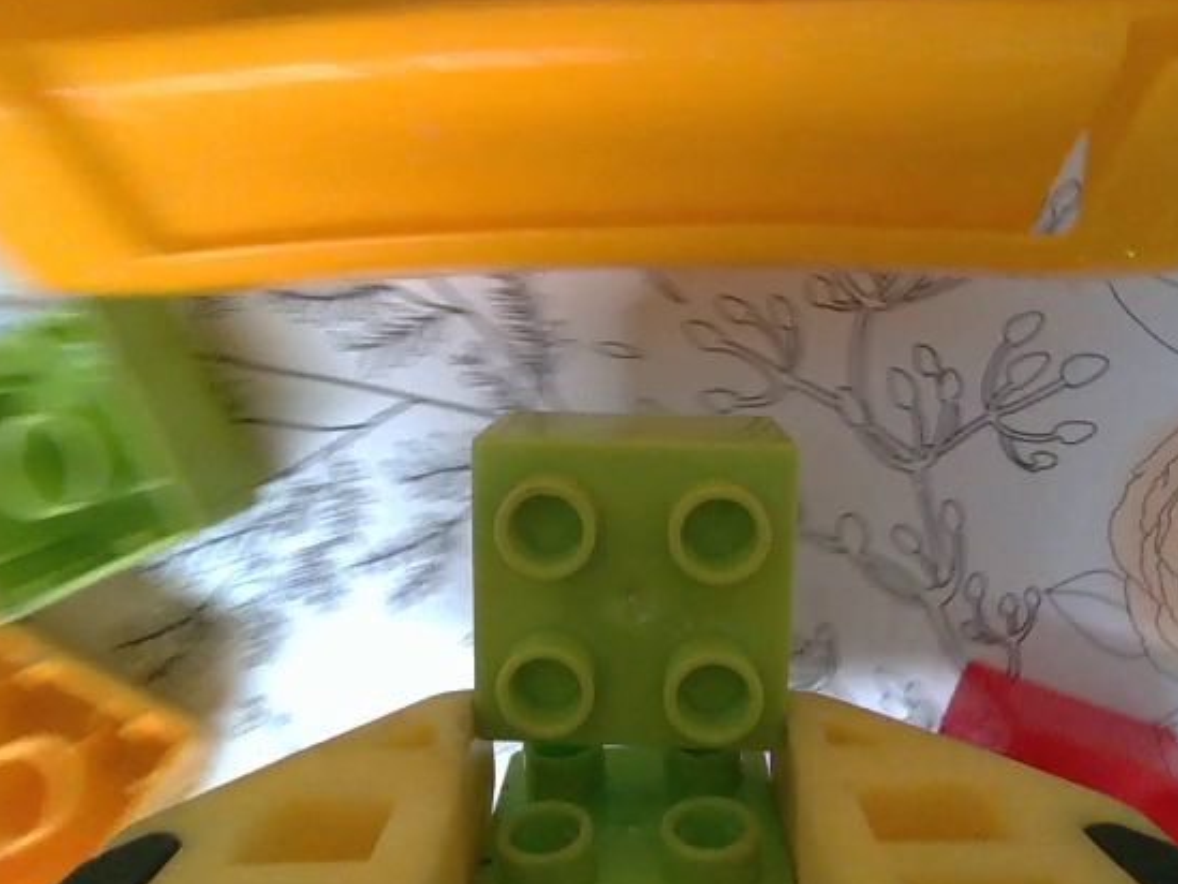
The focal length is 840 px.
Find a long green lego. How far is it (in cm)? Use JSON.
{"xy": [84, 447], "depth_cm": 10.3}
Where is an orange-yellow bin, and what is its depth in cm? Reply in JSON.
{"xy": [189, 95], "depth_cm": 7.1}
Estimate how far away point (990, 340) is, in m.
0.112
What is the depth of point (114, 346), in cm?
10.0
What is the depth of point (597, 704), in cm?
8.4
